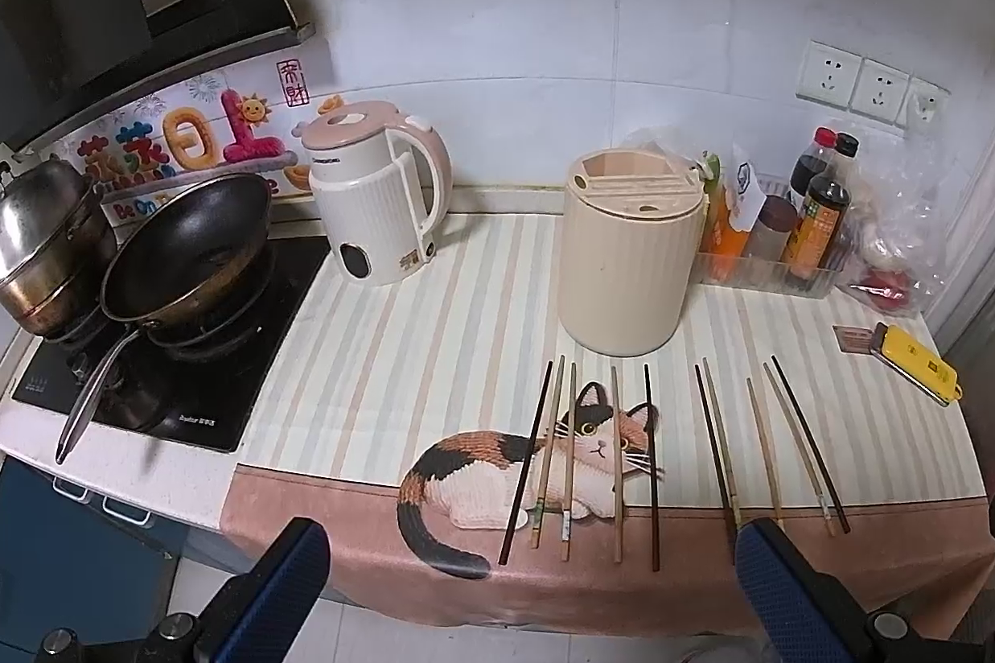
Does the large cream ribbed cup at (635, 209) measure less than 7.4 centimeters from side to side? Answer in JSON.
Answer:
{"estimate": false}
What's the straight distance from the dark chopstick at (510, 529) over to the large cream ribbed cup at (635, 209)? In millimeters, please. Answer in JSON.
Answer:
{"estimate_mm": 319}
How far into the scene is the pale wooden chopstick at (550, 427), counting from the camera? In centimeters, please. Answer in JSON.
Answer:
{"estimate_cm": 50.5}
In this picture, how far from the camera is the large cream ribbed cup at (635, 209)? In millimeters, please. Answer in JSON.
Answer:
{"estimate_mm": 434}
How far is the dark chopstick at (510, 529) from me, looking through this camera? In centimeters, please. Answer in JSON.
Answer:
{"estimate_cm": 44.2}
